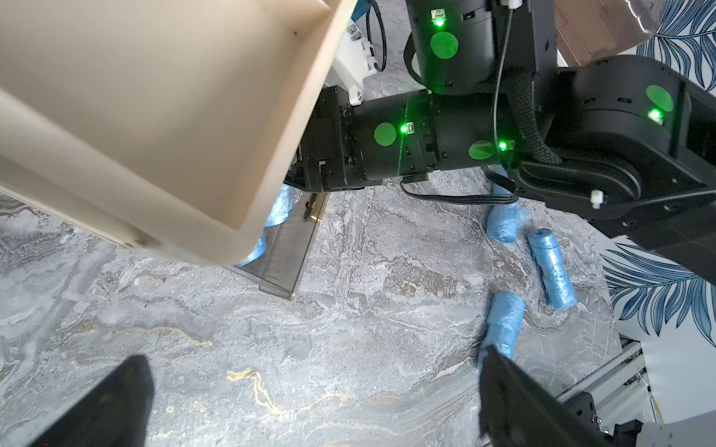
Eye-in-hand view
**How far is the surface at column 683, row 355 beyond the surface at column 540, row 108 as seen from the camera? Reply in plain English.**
21.4 inches farther.

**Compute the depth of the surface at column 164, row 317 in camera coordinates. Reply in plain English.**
12.3 inches or so.

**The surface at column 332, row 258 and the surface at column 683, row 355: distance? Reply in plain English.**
28.0 inches

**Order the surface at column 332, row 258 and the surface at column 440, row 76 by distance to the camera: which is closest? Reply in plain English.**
The nearer one is the surface at column 440, row 76.

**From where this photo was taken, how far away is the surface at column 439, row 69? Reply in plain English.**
Roughly 8.2 inches.

